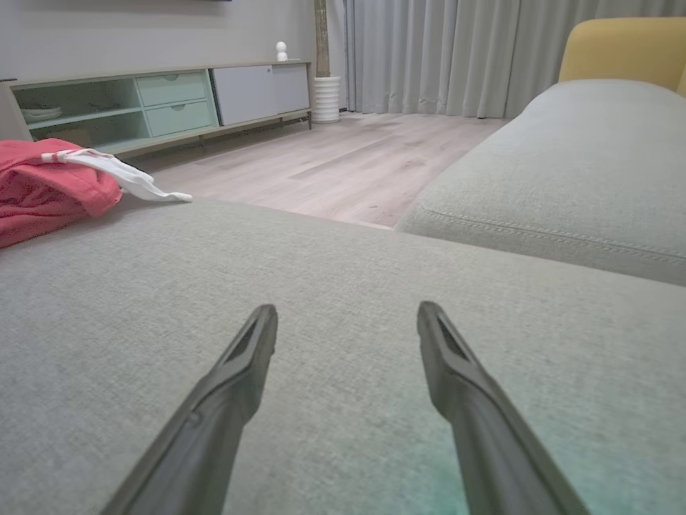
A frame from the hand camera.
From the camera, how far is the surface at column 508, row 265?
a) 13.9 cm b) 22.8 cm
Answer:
b)
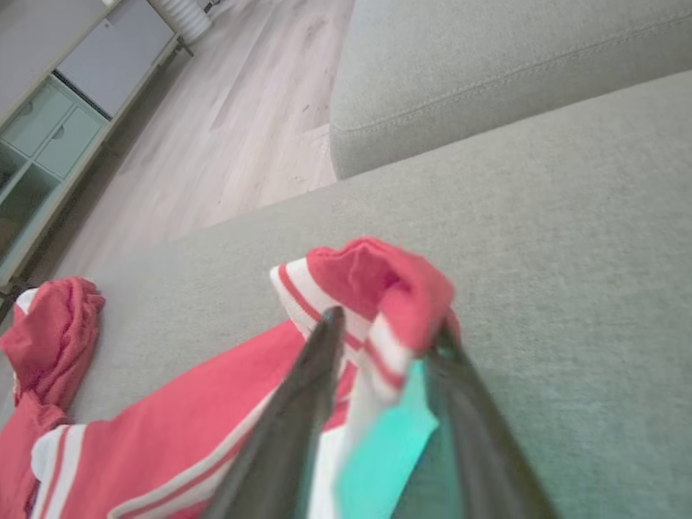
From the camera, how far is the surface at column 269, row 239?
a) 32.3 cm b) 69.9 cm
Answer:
a)
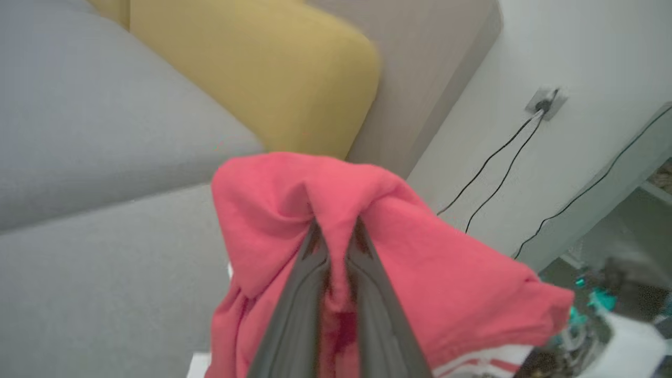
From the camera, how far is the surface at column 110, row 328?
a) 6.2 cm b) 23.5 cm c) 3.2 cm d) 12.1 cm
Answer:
b)
